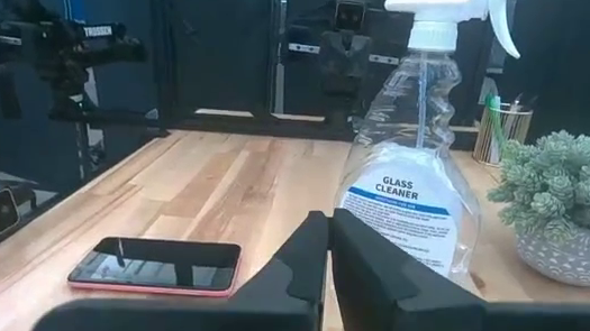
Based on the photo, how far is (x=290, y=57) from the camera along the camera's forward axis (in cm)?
56.2

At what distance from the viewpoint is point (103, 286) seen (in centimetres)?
32.4

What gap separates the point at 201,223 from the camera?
43.5cm

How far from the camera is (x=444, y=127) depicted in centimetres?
25.9

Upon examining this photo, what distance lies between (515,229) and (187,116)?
25.58 inches

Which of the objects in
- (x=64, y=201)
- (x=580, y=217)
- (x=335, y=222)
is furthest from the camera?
(x=64, y=201)

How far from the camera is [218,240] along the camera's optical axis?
1.327 ft

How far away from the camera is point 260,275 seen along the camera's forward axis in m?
0.065

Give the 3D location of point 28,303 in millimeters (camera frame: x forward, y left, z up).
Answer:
(305, 226, -117)

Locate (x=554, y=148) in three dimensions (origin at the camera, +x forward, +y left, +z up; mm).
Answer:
(339, -243, 16)

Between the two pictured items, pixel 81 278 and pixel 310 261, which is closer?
pixel 310 261

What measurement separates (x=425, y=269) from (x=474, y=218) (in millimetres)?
234

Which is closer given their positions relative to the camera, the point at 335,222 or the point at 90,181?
the point at 335,222

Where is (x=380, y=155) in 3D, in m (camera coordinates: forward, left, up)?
(0.273, -0.064, 0.008)

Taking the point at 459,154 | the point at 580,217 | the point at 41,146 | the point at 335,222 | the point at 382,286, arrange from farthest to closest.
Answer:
the point at 41,146
the point at 459,154
the point at 580,217
the point at 335,222
the point at 382,286

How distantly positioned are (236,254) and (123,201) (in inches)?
7.94

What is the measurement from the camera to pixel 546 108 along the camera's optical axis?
625 mm

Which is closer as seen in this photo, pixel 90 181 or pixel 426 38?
pixel 426 38

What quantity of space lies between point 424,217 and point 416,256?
0.102ft

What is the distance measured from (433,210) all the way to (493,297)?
149mm

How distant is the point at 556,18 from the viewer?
60.7 centimetres

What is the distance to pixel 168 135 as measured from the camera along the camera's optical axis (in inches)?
29.11

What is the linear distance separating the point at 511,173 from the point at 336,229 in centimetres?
34.5
